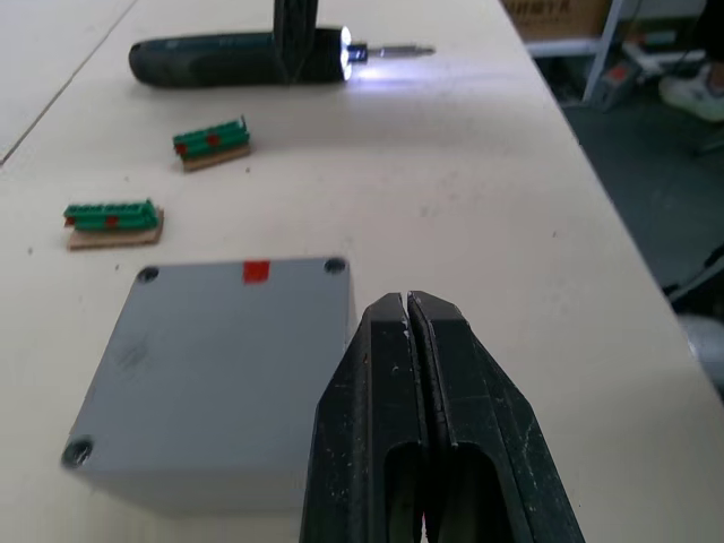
* **camera-to-point (x=265, y=118) distance:** 32 cm
* **camera-to-point (x=200, y=424) distance:** 12 cm
* **camera-to-point (x=153, y=412) distance:** 12 cm
* **camera-to-point (x=566, y=229) distance:** 24 cm
* **camera-to-point (x=218, y=147) distance:** 29 cm
* **camera-to-point (x=224, y=266) distance:** 16 cm
